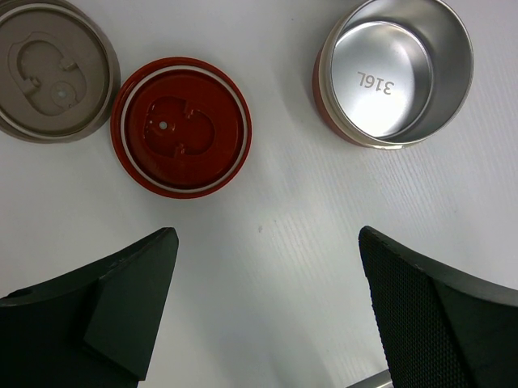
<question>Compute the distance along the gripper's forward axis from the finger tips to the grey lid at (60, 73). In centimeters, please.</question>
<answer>16.6</answer>
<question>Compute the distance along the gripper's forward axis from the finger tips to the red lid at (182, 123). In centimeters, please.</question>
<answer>14.3</answer>
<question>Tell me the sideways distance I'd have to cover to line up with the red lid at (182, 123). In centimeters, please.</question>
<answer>7.3 to the left</answer>
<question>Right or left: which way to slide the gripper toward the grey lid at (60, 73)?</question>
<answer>left</answer>
